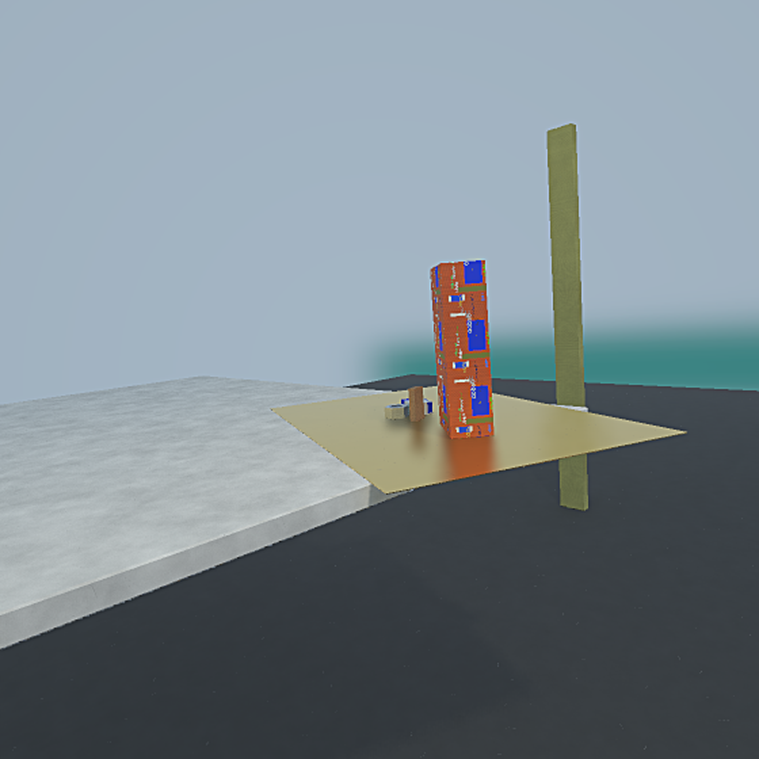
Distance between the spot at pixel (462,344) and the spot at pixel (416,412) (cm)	20.3
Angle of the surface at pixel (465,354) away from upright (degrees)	0
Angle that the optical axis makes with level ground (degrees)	7
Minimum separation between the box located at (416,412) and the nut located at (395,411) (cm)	2.6
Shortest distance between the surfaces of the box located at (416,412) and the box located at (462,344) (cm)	5.2
